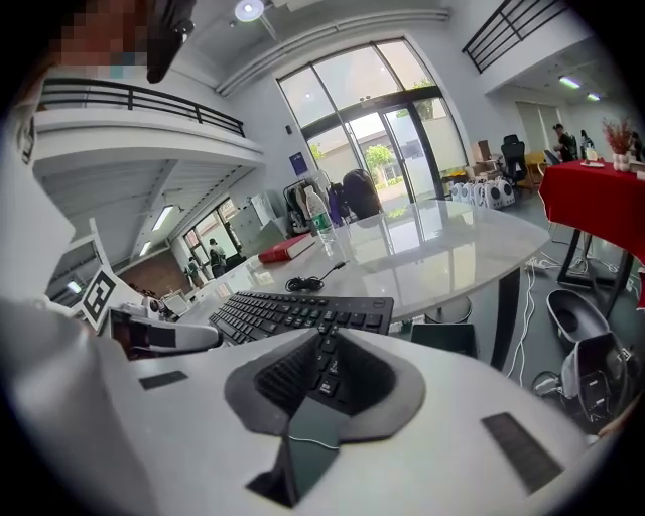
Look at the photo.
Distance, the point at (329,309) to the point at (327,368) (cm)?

8.2

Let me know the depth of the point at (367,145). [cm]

288.4

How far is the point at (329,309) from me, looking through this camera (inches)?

7.8

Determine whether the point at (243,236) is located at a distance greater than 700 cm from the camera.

no

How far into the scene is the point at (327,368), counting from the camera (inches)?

4.8

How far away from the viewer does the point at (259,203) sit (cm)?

315.2

